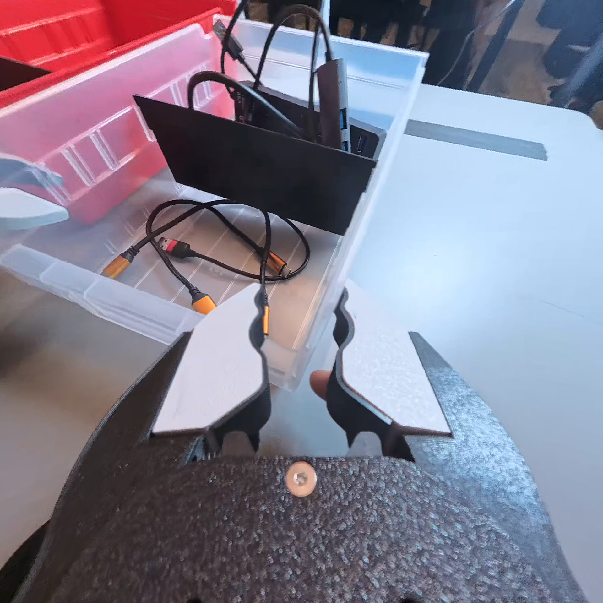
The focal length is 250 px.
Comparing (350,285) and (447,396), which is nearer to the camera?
(447,396)

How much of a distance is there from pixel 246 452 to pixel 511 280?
27.0 centimetres

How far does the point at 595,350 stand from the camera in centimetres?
19.6

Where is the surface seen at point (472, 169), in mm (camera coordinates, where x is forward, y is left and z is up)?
(316, -214, 165)

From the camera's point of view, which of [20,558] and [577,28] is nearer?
[20,558]

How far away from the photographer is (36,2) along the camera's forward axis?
0.28m

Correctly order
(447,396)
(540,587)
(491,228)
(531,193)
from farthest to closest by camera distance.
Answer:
(531,193) > (491,228) > (447,396) > (540,587)

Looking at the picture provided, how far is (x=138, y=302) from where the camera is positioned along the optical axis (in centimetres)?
14.0

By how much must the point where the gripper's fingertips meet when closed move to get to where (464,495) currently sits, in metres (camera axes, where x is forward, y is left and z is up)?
(-0.094, -0.033, -0.047)

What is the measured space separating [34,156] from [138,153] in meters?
0.08

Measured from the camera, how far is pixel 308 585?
38 millimetres

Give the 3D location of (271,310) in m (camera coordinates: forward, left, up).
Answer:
(0.201, 0.024, -0.007)

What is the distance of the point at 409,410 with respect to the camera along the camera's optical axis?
66 mm

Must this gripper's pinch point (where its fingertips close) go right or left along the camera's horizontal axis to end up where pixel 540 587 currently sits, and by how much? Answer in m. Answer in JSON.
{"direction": "right", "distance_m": 0.036}

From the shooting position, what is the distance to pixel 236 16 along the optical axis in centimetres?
21.1

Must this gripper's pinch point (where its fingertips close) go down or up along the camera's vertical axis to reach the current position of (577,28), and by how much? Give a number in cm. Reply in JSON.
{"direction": "up", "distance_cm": 126.3}

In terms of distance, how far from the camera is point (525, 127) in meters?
0.38

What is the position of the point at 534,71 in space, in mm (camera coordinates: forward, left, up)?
(2485, -2287, 2259)

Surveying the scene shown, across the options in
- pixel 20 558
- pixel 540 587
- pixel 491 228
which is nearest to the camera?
pixel 540 587

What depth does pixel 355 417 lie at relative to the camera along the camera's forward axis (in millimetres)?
70

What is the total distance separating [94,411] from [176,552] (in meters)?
0.16

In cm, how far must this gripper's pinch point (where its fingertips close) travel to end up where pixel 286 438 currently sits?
9.4

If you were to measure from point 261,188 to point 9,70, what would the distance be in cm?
26.8

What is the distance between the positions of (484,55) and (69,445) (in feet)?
7.06

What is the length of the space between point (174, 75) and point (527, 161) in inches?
16.79

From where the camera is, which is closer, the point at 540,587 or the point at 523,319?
the point at 540,587

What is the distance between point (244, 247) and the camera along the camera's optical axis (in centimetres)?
23.4
